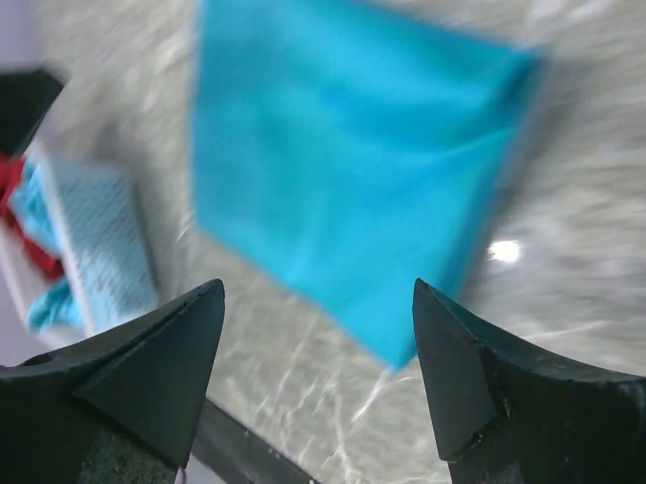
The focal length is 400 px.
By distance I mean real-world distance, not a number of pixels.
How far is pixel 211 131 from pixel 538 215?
242 mm

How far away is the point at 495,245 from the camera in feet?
0.761

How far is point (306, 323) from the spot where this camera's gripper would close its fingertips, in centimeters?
21.7

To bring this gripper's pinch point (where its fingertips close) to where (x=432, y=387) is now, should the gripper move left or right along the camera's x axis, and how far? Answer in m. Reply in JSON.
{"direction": "right", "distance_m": 0.035}

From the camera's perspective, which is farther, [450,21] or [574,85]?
[450,21]

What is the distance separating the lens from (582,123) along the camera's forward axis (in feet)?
0.621

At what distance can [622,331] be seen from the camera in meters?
0.201

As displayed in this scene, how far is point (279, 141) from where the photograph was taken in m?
0.280

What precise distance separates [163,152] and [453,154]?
355mm

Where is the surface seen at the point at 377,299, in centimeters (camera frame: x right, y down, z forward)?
(3.0, 3.9, 25.6)

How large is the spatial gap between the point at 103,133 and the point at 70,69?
11.0cm

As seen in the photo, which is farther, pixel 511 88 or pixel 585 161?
pixel 585 161

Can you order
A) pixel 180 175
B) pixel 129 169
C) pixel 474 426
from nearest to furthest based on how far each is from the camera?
pixel 474 426, pixel 180 175, pixel 129 169

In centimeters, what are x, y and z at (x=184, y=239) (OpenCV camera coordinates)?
(-17.0, -0.1, 45.9)

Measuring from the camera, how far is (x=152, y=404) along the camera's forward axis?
90 mm

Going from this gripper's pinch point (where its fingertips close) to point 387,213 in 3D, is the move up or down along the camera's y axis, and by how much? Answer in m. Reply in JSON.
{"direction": "up", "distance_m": 0.034}

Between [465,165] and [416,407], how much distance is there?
0.197 metres

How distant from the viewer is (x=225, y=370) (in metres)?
0.477

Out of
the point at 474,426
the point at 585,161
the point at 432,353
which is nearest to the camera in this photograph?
the point at 474,426

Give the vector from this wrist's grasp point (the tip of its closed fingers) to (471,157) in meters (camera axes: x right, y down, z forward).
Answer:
(0.073, -0.058, 0.041)

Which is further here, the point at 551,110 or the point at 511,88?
the point at 551,110

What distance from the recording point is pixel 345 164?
0.809 ft

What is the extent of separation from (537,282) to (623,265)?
0.041 m

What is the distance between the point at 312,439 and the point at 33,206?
1.306ft

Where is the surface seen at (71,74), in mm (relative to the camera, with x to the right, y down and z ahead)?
(-361, -231, 545)

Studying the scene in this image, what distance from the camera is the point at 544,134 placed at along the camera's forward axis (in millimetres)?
201

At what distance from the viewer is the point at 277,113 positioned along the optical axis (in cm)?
27.5
